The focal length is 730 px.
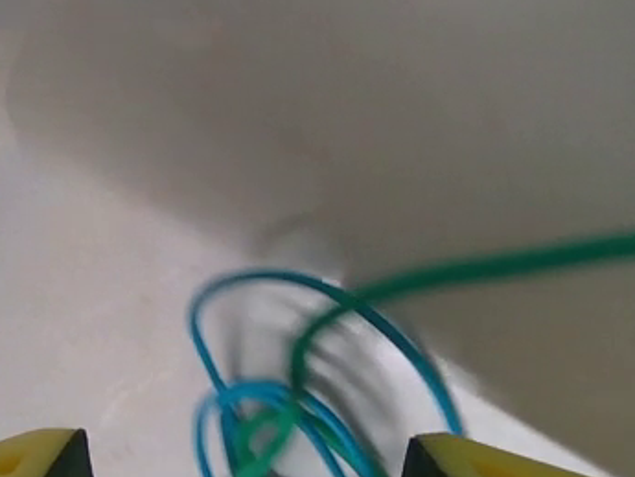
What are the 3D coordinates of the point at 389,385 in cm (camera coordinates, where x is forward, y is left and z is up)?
(11.5, -1.1, -2.3)

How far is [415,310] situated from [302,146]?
3.0 cm

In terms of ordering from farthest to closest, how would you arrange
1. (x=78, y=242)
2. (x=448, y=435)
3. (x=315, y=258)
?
1. (x=78, y=242)
2. (x=315, y=258)
3. (x=448, y=435)

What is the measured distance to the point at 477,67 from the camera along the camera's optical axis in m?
0.096

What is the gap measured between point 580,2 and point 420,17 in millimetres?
20

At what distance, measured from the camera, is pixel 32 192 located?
142 mm

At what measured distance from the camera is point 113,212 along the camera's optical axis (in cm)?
13.3

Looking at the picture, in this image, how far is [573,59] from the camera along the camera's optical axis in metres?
0.091

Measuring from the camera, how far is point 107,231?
134 millimetres

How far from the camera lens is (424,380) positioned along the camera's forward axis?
0.111 meters

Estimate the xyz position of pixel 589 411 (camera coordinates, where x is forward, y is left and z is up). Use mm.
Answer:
(102, -36, -23)

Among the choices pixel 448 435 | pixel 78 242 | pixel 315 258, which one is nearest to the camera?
pixel 448 435

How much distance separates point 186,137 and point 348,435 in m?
0.056

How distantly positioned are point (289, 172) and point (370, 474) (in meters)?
0.051

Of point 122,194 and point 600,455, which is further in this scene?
point 122,194

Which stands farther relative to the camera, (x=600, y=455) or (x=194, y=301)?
(x=194, y=301)

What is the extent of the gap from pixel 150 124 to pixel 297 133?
0.029 metres

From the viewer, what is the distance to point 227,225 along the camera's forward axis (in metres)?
0.121

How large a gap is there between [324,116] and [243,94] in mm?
14

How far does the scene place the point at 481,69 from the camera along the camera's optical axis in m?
0.096

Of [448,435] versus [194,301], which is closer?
[448,435]

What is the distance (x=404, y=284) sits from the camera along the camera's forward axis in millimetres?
109

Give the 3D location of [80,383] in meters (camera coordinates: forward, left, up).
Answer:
(0.150, 0.050, -0.031)
